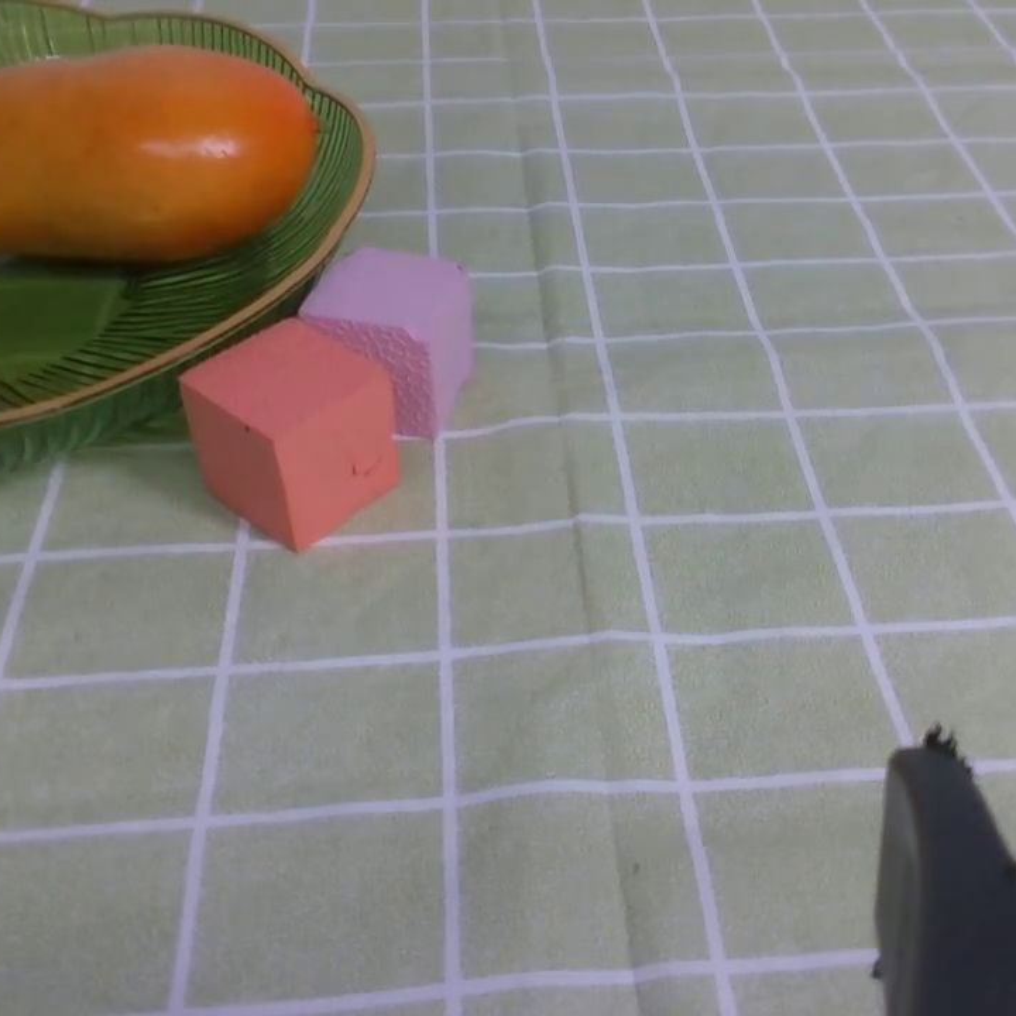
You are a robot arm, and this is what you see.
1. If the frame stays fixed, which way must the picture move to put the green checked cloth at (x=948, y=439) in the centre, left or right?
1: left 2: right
1: left
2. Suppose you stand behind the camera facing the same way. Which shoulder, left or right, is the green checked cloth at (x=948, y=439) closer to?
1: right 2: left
1: right
